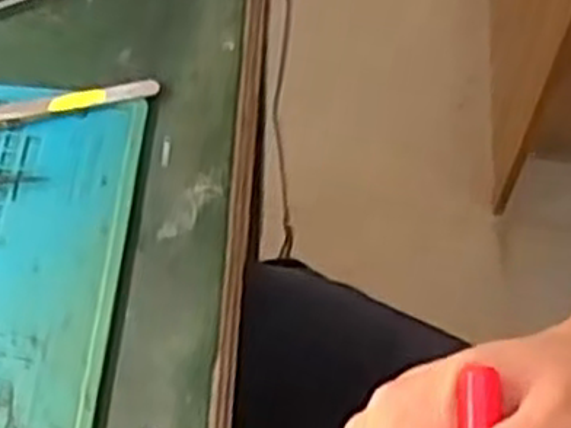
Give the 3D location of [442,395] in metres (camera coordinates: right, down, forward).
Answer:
(0.038, 0.044, 0.247)

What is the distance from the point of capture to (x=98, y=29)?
1.375ft

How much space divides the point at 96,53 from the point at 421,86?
3.227ft

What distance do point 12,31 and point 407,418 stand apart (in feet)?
0.838

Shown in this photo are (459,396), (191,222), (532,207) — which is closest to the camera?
(459,396)

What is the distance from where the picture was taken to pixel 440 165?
132.3 centimetres

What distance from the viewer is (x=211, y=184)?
0.377m

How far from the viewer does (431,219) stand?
129.6 centimetres

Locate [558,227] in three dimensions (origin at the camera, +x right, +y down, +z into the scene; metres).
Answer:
(0.344, 0.018, 1.296)

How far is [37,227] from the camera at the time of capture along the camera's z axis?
0.367 metres

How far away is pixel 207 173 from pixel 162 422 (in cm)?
9.8

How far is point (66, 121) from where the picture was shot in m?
0.390

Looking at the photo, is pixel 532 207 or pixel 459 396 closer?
pixel 459 396

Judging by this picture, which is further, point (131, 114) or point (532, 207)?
point (532, 207)

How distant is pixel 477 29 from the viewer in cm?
137.5

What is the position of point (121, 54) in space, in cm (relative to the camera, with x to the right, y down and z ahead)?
(-6.8, -6.6, 41.5)

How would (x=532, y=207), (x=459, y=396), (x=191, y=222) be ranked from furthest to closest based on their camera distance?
(x=532, y=207) > (x=191, y=222) > (x=459, y=396)

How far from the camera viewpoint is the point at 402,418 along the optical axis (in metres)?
0.247

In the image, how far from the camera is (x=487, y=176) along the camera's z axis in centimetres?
130.0

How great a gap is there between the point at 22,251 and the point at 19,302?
0.067ft

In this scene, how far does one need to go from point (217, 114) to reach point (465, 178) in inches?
37.30

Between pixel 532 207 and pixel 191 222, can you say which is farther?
pixel 532 207

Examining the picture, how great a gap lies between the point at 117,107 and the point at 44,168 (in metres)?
0.038
